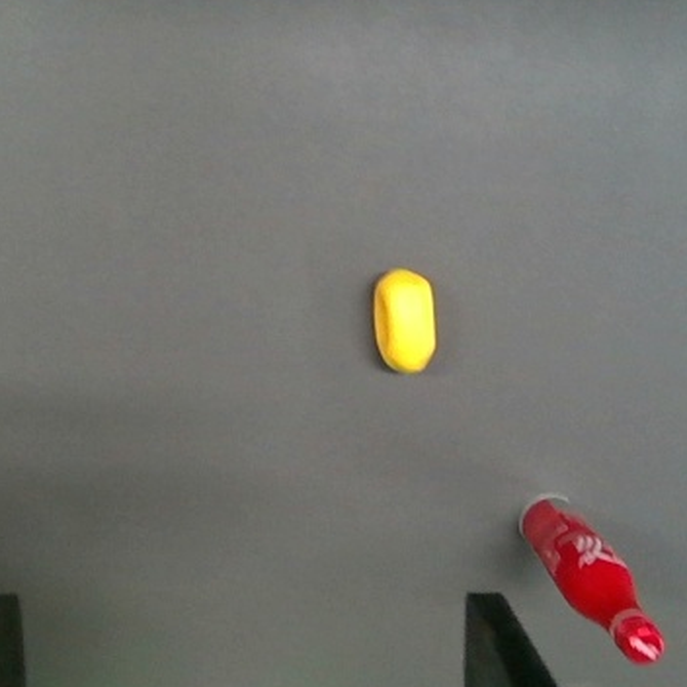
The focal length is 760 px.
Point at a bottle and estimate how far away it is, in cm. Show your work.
Pixel: (582, 565)
Edge pixels: (570, 602), (619, 561)
Size in the image = sqrt((619 - 570)^2 + (602 - 561)^2) = 64 px
Actual size ≈ 4.8 cm
Distance from the camera = focal length * actual size / size in the image = 760 * 4.8 / 64 = 57.0 cm
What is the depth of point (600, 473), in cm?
66.1
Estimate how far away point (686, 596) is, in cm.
69.1
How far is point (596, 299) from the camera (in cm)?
62.6
